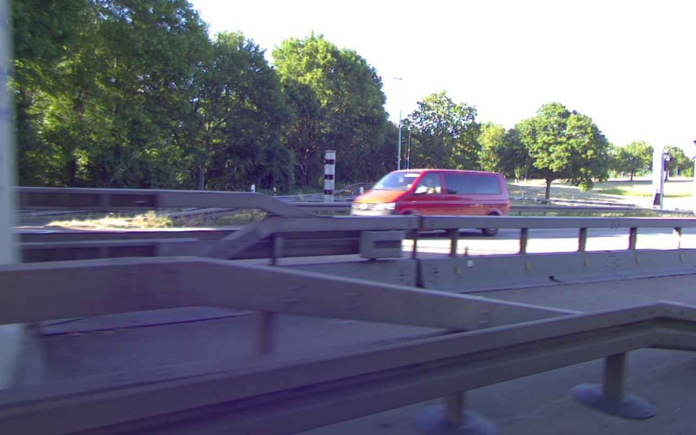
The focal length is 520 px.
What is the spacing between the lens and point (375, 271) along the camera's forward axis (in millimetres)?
6327

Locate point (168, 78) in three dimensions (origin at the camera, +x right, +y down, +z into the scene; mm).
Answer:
(-10495, -7836, 29437)

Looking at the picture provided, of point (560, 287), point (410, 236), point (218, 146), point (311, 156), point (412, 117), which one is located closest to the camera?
point (410, 236)

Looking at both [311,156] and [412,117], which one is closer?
[311,156]

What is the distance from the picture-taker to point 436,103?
235ft

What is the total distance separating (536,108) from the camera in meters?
77.2

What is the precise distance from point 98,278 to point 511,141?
76.3 metres

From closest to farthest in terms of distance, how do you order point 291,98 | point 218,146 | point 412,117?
point 218,146 → point 291,98 → point 412,117

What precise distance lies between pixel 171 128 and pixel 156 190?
34.1m

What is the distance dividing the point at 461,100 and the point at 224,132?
45649 millimetres

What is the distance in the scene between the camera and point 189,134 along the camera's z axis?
109 feet

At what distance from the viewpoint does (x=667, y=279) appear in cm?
858

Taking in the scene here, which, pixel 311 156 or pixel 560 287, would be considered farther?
pixel 311 156

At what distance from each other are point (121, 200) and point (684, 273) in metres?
8.99

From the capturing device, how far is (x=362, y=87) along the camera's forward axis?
53.0 meters

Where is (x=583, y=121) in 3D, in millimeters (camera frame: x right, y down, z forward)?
(31661, -12519, 72884)

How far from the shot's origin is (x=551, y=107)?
75.7 m

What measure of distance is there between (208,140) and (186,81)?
8.08 meters

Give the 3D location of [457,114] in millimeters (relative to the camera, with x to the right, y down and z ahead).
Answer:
(15247, -13911, 73799)

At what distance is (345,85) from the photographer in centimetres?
5270

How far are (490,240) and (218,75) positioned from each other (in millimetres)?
24458

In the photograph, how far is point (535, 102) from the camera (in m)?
77.6

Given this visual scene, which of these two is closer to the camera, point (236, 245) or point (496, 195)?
point (236, 245)
